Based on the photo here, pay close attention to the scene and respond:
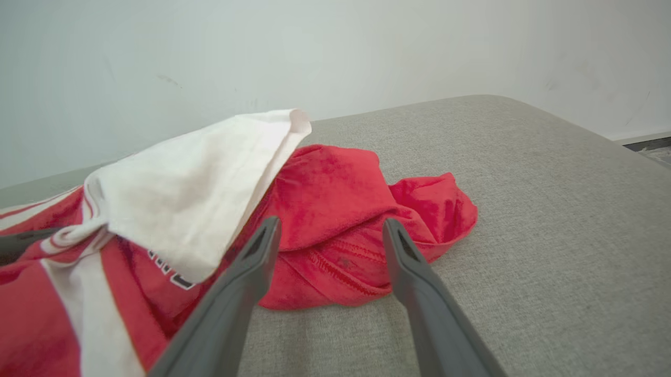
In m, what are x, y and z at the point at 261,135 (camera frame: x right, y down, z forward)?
(-0.042, -0.030, 0.149)

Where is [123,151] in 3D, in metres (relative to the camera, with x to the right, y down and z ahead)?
(-0.495, -0.084, 0.598)

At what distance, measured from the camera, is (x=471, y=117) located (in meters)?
0.334

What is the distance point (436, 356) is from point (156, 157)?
0.495 feet

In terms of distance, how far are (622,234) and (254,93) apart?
0.588 metres

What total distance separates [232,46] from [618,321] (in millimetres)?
622

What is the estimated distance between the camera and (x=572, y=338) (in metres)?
0.120

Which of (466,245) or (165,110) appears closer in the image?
(466,245)

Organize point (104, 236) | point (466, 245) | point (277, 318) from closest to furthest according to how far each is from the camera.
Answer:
1. point (104, 236)
2. point (277, 318)
3. point (466, 245)

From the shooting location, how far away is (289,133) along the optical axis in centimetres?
15.5

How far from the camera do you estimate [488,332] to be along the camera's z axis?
0.417ft

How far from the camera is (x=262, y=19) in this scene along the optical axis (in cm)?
48.6

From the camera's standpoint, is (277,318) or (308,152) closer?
(277,318)

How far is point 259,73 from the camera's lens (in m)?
0.537

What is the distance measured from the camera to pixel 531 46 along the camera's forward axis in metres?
0.565

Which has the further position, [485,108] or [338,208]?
[485,108]

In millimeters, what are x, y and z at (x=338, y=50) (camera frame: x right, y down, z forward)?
(10, -282, 528)

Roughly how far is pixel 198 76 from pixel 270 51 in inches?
6.21

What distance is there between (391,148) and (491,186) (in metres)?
0.105

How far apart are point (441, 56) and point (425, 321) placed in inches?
24.44

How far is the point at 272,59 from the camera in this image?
52.6cm

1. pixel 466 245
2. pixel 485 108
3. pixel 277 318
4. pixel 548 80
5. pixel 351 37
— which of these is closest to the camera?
pixel 277 318

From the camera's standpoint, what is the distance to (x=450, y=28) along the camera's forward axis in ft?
1.731
